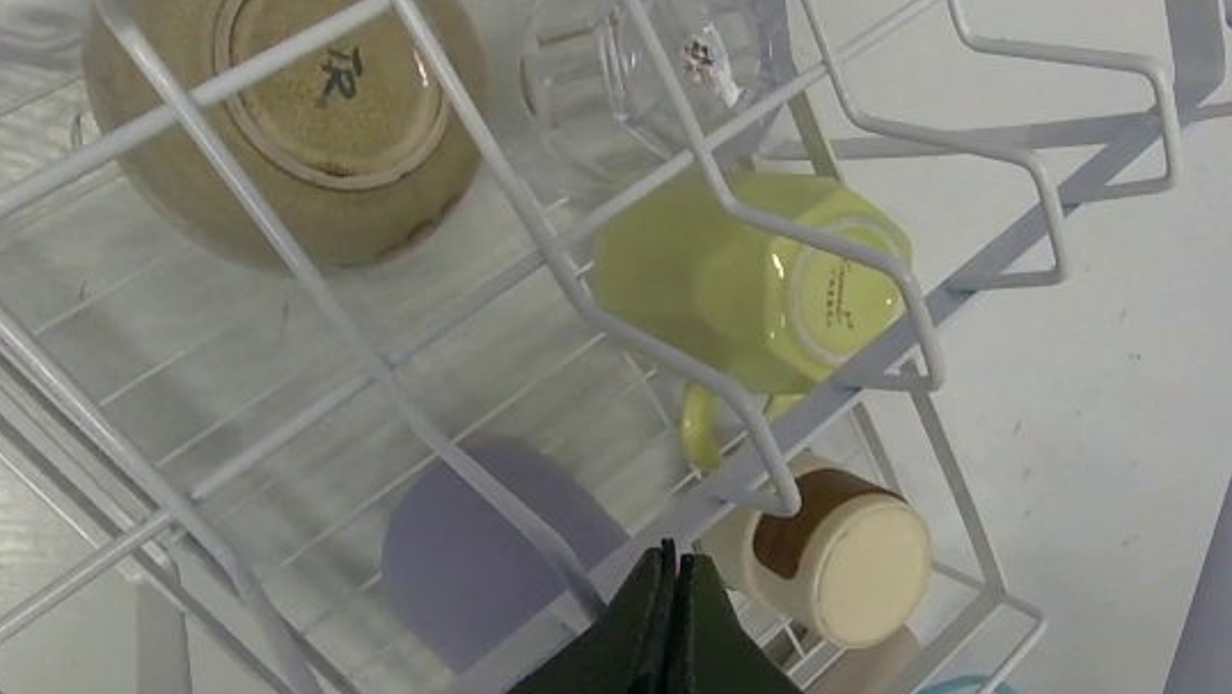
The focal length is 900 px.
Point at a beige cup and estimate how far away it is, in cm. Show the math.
Pixel: (843, 569)
Endpoints: (786, 614), (862, 478)
Apparent span = √((862 - 786)² + (614 - 478)²) = 156 px
True span ≈ 6.3 cm
Distance from the camera = focal length × true span / apparent span = 900 × 6.3 / 156 = 36.3 cm
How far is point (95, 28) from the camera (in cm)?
24.4
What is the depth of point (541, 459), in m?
0.389
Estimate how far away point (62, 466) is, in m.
0.316
